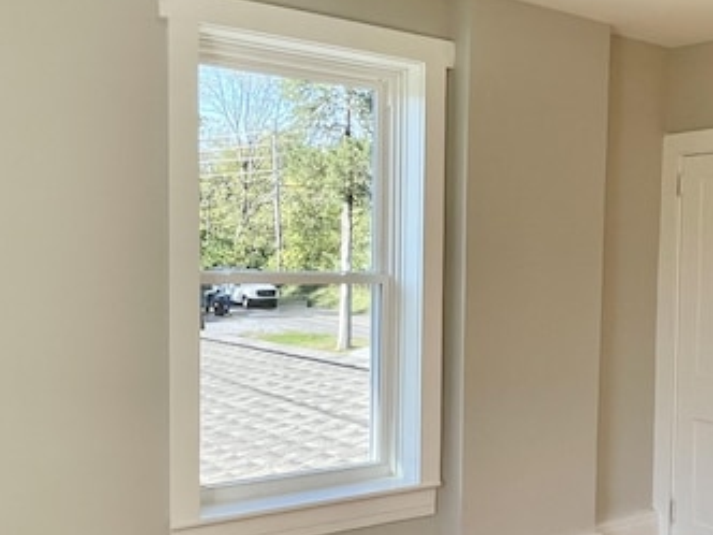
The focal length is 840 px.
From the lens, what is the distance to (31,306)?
104 inches

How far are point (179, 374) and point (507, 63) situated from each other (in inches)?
69.8

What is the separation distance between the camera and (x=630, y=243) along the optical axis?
402cm

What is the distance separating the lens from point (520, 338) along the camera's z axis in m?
3.46

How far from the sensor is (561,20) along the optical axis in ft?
11.6

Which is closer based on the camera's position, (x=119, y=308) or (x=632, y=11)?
(x=119, y=308)

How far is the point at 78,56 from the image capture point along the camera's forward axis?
8.90 ft

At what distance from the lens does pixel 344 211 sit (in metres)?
3.30

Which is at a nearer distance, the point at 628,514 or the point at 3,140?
the point at 3,140

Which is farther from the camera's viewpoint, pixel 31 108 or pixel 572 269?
pixel 572 269

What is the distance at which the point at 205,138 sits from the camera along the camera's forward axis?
3.02 meters

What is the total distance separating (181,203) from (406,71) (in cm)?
107

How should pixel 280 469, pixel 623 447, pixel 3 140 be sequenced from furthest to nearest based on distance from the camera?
pixel 623 447 → pixel 280 469 → pixel 3 140

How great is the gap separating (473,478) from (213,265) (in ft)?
4.39

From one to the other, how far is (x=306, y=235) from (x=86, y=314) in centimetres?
86

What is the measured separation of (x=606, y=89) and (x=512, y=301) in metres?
1.08

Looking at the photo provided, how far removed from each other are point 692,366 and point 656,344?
0.21 metres

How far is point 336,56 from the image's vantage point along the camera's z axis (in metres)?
3.20

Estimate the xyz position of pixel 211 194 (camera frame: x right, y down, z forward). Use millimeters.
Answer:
(-503, -252, 3029)

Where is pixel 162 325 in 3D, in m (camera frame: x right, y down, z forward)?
(-0.64, 0.20, 2.84)

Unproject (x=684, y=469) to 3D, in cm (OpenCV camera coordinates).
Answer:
(162, 100, 399)

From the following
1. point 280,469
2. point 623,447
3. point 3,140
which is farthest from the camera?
point 623,447

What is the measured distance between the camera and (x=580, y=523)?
12.0ft
